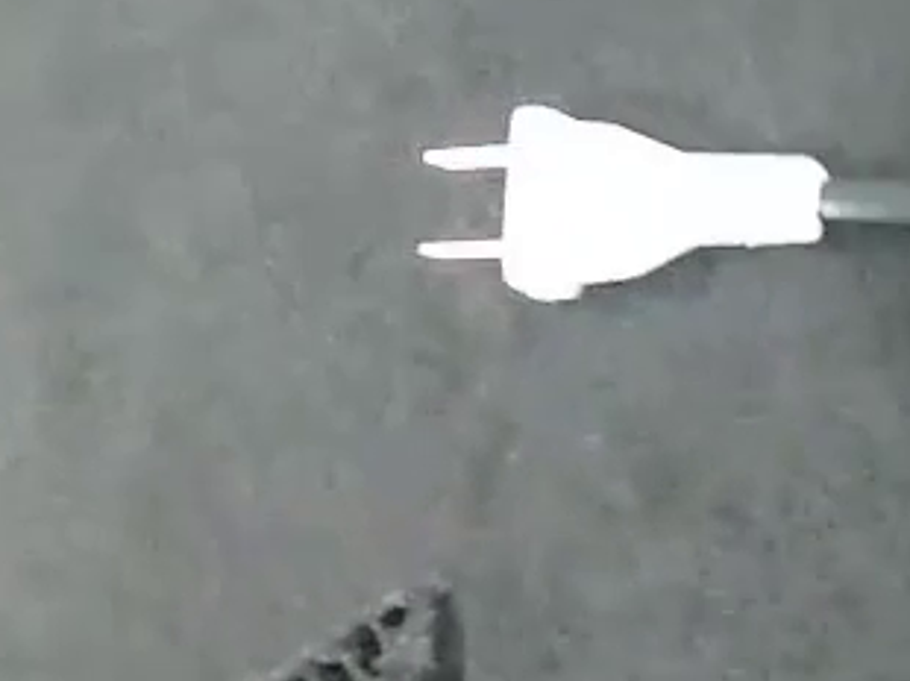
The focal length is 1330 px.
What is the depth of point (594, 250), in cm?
18.6
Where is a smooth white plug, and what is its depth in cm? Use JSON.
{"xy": [606, 204], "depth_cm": 18.5}
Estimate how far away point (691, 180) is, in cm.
18.0
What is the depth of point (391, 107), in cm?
20.3
